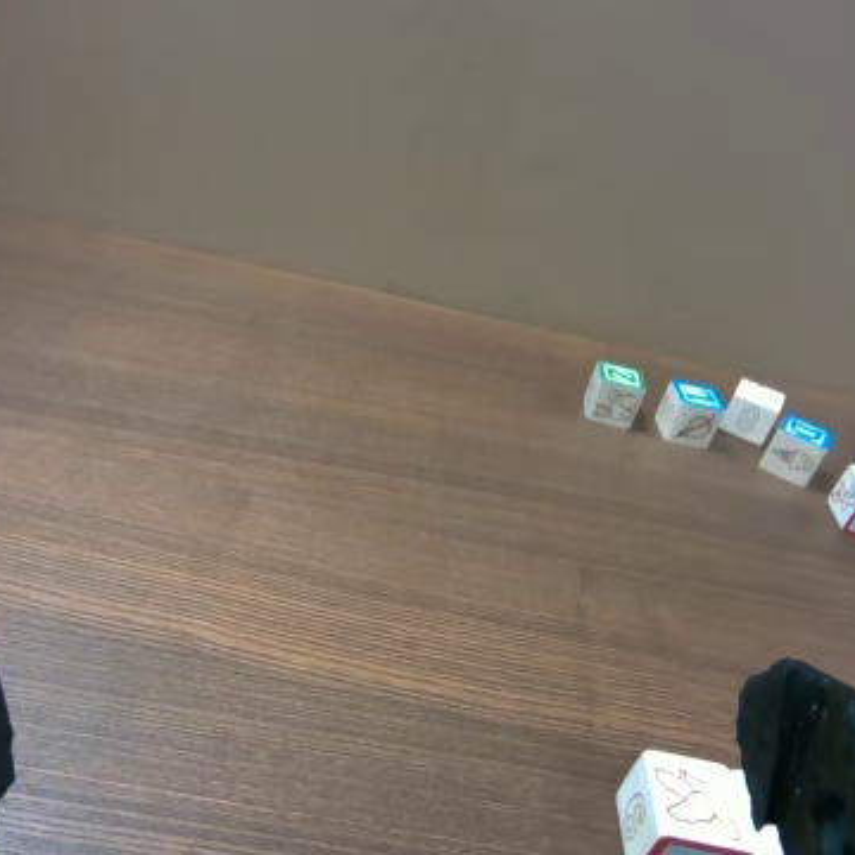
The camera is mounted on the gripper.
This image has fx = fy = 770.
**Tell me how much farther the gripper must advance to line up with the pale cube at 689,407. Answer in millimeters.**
374 mm

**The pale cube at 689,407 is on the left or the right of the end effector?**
Right

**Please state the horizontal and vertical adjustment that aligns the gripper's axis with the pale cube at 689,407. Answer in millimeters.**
Right by 188 mm, then down by 129 mm

